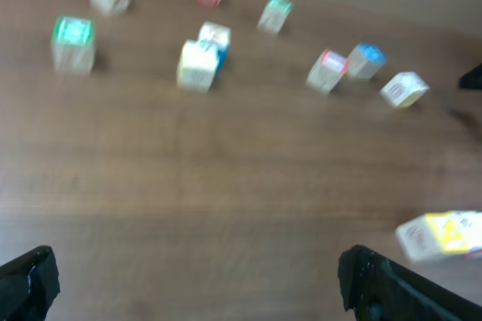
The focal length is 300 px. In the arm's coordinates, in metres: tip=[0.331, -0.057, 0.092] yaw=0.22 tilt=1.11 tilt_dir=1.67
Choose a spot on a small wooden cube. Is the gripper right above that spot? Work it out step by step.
Small wooden cube: at (407, 86)
Where the gripper would land: (160, 314)
Gap right in the picture ≈ 0.265 m
Gap up in the picture ≈ 0.250 m
Picture right, in the arm's axes = (cos(yaw), sin(yaw)) = (cos(0.22), sin(0.22)) = (0.976, 0.218)
Picture up, in the arm's axes = (-sin(yaw), cos(yaw)) = (-0.218, 0.976)
Move = gap right · picture right + gap up · picture up = 0.265 · (0.976, 0.218) + 0.250 · (-0.218, 0.976) = (0.204, 0.302) m
New position = tip + move = (0.331, -0.057) + (0.204, 0.302) = (0.535, 0.245) m
Length of the move = √(0.204² + 0.302²) = 0.364 m
Lined up (within 0.02 m)? 0.364 ≥ 0.02, so no
